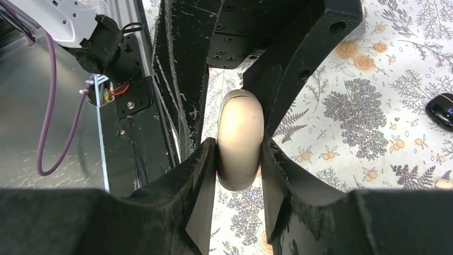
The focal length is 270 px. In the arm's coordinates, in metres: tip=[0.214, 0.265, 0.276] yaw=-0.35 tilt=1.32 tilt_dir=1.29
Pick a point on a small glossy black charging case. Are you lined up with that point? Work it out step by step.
Small glossy black charging case: pixel (449, 111)
Going straight down, the gripper lands at: (238, 142)
Gap right in the image ~ 0.227 m
Gap up in the image ~ 0.101 m
Image right, in the arm's axes = (cos(yaw), sin(yaw)) = (cos(-0.35), sin(-0.35)) = (0.939, -0.343)
Image up, in the arm's axes = (-sin(yaw), cos(yaw)) = (0.343, 0.939)
Move = gap right * image right + gap up * image up = 0.227 * (0.939, -0.343) + 0.101 * (0.343, 0.939) = (0.248, 0.017) m
Goal = tip + move = (0.214, 0.265) + (0.248, 0.017) = (0.462, 0.282) m
Length of the move = sqrt(0.248**2 + 0.017**2) = 0.249 m
Lined up (within 0.02 m)? 0.249 >= 0.02, so no
